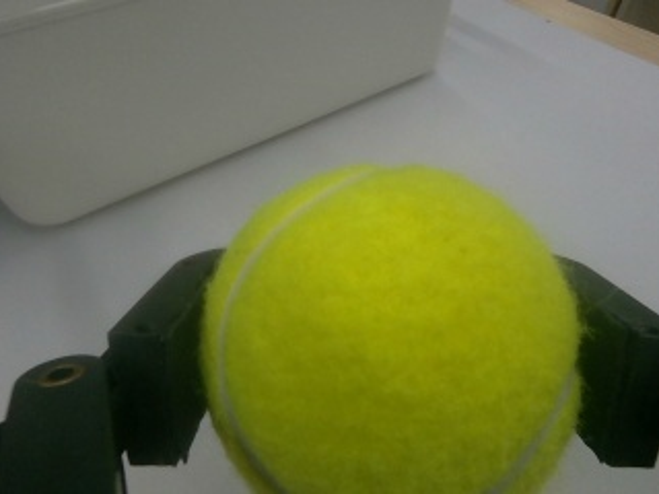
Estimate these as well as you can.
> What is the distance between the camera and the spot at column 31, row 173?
Its depth is about 18.9 cm.
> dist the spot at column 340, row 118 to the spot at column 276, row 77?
Roughly 5.6 cm.
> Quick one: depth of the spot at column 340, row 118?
27.1 cm or so.
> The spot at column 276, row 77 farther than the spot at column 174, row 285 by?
14.5 cm more distance.
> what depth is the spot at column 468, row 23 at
It's roughly 35.3 cm from the lens.
